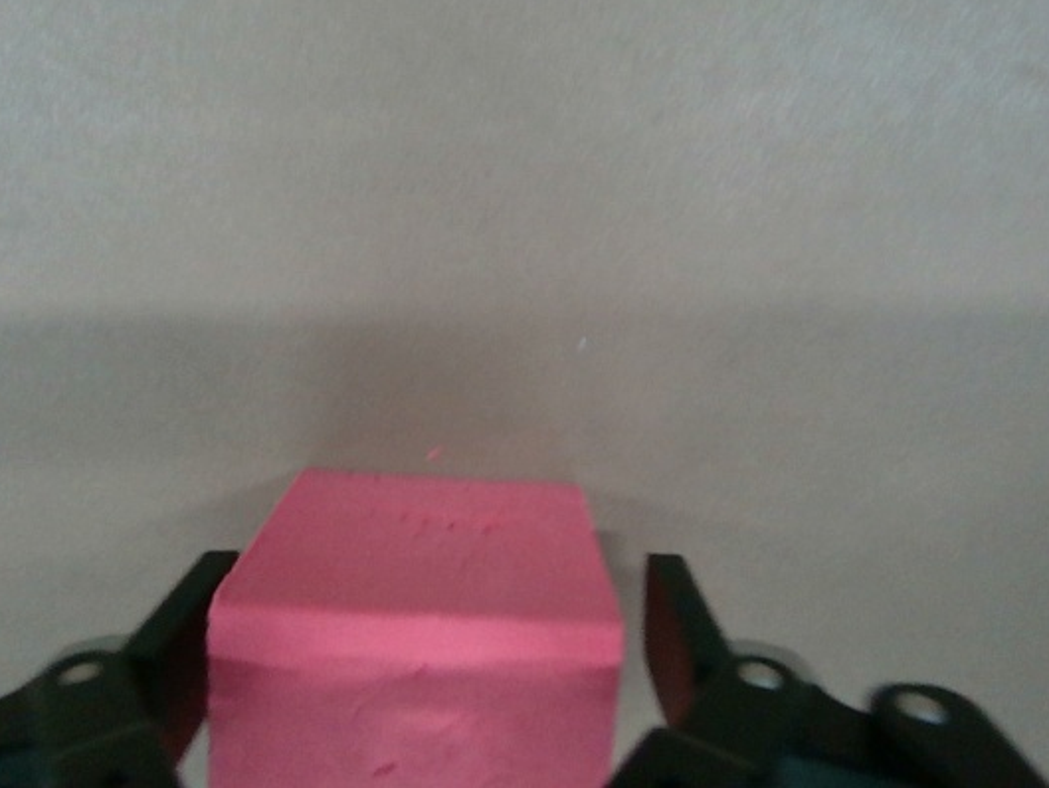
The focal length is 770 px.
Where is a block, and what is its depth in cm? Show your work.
Position in the image: (416, 628)
Endpoints: (208, 628), (620, 628)
Apparent size = 620 - 208 = 412 px
True size ≈ 6.1 cm
Distance from the camera = focal length · true size / apparent size = 770 · 6.1 / 412 = 11.4 cm
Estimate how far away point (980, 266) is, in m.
0.161
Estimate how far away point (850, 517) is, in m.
0.168
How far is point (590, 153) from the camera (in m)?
0.157
